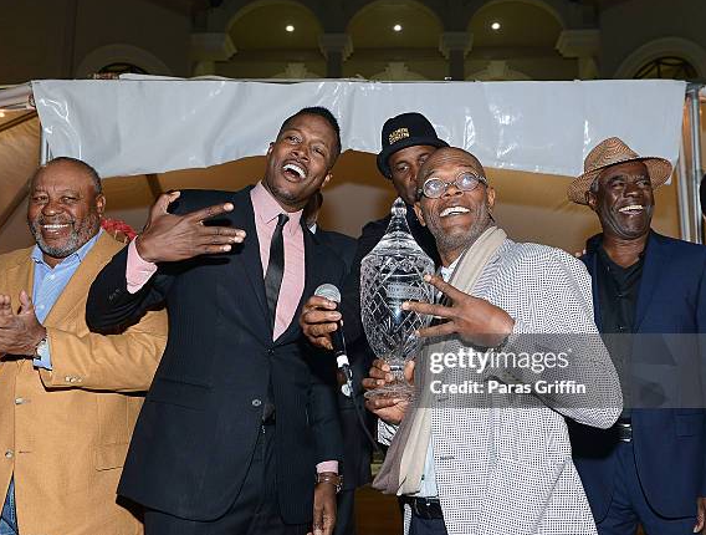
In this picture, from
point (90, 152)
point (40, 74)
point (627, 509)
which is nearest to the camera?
point (627, 509)

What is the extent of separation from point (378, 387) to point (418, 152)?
1.51m

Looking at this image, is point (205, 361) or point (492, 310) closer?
point (492, 310)

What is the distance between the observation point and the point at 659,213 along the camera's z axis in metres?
3.95

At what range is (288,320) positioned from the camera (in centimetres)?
223

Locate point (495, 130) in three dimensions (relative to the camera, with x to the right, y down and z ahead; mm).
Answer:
(720, -694, 3523)

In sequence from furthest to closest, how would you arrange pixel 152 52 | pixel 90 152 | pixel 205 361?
pixel 152 52 > pixel 90 152 > pixel 205 361

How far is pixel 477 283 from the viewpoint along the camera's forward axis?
1718 mm

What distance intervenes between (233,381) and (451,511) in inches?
31.4

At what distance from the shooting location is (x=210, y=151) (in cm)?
356

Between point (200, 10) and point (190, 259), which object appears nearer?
point (190, 259)

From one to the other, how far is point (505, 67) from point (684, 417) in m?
14.2

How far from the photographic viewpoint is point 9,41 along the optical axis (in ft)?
33.3

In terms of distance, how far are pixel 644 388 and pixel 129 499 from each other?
182cm

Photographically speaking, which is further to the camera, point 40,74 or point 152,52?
point 152,52

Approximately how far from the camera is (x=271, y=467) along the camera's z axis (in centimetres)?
212

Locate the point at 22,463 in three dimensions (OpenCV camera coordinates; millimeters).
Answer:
(-1040, 617, 2172)

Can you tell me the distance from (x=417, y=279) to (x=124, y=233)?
201 cm

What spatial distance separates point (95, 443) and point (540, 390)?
4.84 feet

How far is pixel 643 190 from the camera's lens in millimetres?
2826

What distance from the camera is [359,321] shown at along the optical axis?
2344 mm

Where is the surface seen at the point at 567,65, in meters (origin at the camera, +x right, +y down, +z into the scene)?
(4.76, -4.48, 15.49)

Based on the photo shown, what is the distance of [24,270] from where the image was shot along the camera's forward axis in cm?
248
